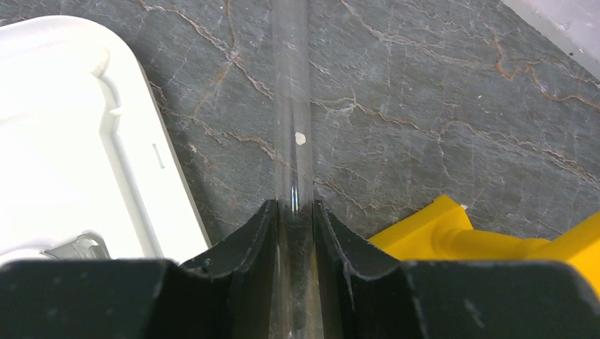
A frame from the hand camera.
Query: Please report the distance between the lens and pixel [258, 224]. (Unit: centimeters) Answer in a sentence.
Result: Measured from the camera, pixel [258, 224] is 10.7 centimetres away.
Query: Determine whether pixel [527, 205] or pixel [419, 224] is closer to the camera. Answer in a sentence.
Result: Measured from the camera, the closer of pixel [527, 205] and pixel [419, 224] is pixel [419, 224].
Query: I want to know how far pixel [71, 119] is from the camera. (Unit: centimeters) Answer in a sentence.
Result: Pixel [71, 119] sits 14.1 centimetres from the camera.
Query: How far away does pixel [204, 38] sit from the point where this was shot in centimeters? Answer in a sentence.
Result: The distance from the camera to pixel [204, 38] is 16.0 centimetres.
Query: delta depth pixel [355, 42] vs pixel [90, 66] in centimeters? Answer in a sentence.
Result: Subtracting the depth of pixel [90, 66] from that of pixel [355, 42] gives 3.1 centimetres.
